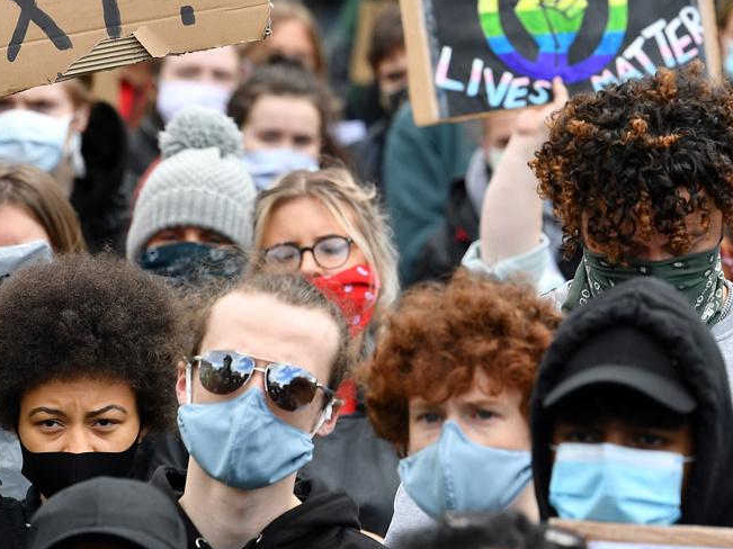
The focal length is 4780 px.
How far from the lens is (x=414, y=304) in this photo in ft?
28.0

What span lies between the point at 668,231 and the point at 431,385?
57cm

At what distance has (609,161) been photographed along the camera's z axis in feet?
28.4

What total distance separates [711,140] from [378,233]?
3.13 m

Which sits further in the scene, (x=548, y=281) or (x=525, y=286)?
(x=548, y=281)

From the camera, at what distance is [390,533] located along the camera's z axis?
347 inches

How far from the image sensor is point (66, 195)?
44.0 feet

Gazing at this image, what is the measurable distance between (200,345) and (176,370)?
53 cm

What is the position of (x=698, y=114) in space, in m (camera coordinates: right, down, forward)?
(0.61, -0.30, 8.78)

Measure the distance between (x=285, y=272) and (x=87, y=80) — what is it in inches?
231

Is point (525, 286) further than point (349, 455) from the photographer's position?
No

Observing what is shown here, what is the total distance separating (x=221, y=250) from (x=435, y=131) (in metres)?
3.63

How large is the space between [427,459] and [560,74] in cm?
435

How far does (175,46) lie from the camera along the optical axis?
1013 centimetres

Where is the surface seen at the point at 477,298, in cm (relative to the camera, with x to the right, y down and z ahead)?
(19, 4, 834)

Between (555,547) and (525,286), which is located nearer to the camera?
(555,547)

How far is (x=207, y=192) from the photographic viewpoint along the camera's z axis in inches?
489

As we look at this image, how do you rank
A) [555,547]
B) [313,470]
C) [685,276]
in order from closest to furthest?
[555,547]
[685,276]
[313,470]

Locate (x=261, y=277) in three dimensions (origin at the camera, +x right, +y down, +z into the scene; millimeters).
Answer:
(-206, 5, 9429)

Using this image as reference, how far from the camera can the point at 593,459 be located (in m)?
7.46

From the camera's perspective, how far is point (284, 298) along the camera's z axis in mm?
9216

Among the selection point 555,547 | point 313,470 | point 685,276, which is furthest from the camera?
point 313,470

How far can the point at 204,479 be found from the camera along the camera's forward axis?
8944mm
